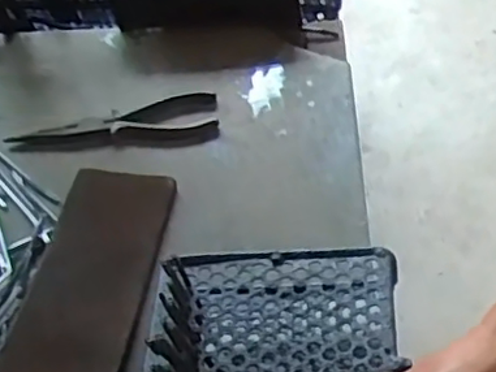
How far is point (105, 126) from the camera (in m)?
0.657
